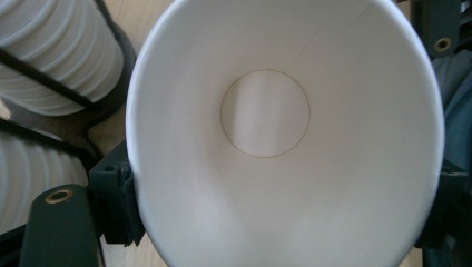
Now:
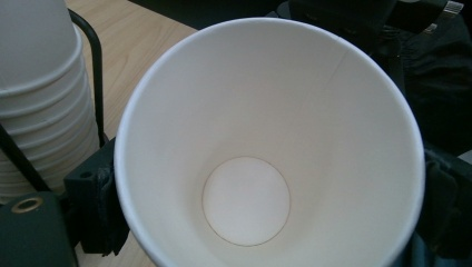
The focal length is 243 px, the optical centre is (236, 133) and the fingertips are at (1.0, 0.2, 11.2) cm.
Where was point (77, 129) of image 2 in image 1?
[77, 23]
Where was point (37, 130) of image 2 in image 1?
[28, 35]
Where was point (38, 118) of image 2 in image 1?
[21, 19]
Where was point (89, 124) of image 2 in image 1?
[89, 13]
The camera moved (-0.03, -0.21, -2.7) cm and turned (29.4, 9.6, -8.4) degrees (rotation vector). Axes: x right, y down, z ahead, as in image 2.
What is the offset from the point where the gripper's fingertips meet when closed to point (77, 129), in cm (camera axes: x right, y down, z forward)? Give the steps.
Same point in image 1: (77, 23)
Lens distortion: small
Without the rotation = (77, 23) rotated by (-29.4, -9.6, 8.4) degrees = (45, 125)
Parallax in x = 45 - 77 = -32 px
Pixels from centre = 45 - 236 = -191 px
Depth = (focal length * move right - pixels from centre * move ahead) / parallax = (243 * (-0.03) - (-191) * (-2.7)) / (-32) = (-7.29 - 515.7) / (-32) = -522.99 / (-32) = 16.3 cm
Right of the camera = (x - centre x) * depth / focal length = (77 - 236) * 16.3 / 243 = -10.7 cm
Down from the camera = (y - centre y) * depth / focal length = (129 - 133) * 16.3 / 243 = -0.3 cm
Offset = (right, down, depth) - fingertips = (-10.7, -0.3, 16.3) - (1.0, 0.2, 11.2) = (-11.7, -0.5, 5.1) cm
If I closed now, would that point be between the fingertips? no
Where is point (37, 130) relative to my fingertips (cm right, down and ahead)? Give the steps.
Same point in image 1: (28, 35)
Lens distortion: small
Without the rotation = (28, 35) rotated by (-29.4, -9.6, 8.4) degrees = (-16, 126)
Parallax in x = -16 - 37 = -53 px
Pixels from centre = -16 - 236 = -252 px
Depth = (focal length * move right - pixels from centre * move ahead) / parallax = (243 * (-0.03) - (-252) * (-2.7)) / (-53) = (-7.29 - 680.4) / (-53) = -687.69 / (-53) = 13.0 cm
Right of the camera: about -10.8 cm
Down from the camera: about -0.2 cm
Offset = (right, down, depth) - fingertips = (-10.8, -0.2, 13.0) - (1.0, 0.2, 11.2) = (-11.8, -0.4, 1.8) cm
If I closed now, would that point be between the fingertips? no
